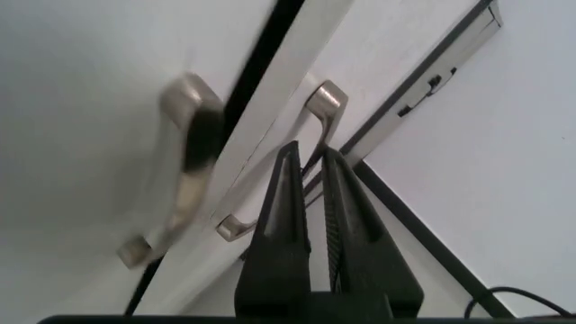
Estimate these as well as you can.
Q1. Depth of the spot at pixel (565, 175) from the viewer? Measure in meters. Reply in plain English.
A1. The estimated depth of the spot at pixel (565, 175) from the camera is 0.61 meters.

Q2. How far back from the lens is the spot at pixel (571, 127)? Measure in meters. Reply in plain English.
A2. Relative to the camera, the spot at pixel (571, 127) sits at a depth of 0.58 meters.

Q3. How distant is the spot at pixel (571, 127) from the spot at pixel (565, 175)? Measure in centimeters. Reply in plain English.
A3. The distance separating the spot at pixel (565, 175) and the spot at pixel (571, 127) is roughly 10 centimeters.

